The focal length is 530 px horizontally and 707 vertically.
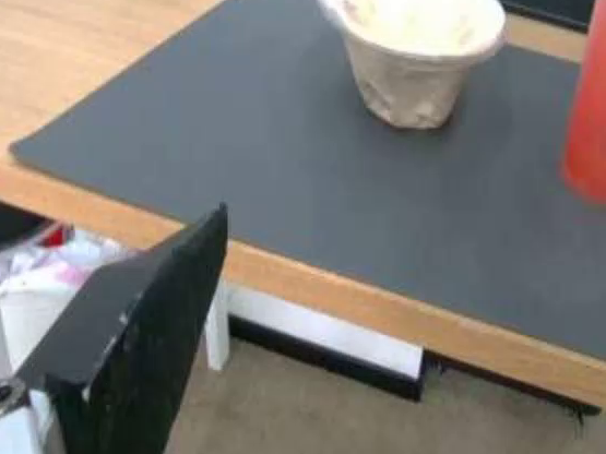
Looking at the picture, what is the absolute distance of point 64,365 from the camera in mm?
84

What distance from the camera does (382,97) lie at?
403mm

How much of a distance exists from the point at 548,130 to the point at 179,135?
1.056 feet

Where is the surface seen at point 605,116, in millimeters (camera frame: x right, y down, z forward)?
(214, -60, 349)

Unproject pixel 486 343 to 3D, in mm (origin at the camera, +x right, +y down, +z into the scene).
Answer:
(108, 51, 300)

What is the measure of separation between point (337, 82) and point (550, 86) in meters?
0.233

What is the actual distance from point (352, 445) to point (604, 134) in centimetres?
112.6

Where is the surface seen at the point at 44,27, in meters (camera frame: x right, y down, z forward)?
(-0.215, -0.126, 0.489)

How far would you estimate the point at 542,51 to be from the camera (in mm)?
602

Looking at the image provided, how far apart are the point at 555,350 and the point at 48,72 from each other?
0.391m

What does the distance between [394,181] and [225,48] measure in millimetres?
206

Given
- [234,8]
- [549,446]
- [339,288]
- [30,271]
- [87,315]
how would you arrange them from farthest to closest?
[549,446], [30,271], [234,8], [339,288], [87,315]

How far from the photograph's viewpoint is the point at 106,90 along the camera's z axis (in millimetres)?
426

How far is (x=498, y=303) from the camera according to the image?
309 millimetres

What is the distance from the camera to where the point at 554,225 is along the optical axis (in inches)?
14.49

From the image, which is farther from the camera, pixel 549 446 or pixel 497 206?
pixel 549 446

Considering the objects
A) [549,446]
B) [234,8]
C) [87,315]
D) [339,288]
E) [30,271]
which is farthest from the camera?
[549,446]

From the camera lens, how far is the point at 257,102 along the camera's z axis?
44.6 cm

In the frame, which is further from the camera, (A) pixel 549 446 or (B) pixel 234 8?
(A) pixel 549 446

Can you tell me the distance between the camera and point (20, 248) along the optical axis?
104.9 cm

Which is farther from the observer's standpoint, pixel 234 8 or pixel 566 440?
pixel 566 440

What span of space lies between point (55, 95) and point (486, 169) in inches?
12.74

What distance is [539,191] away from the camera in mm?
399
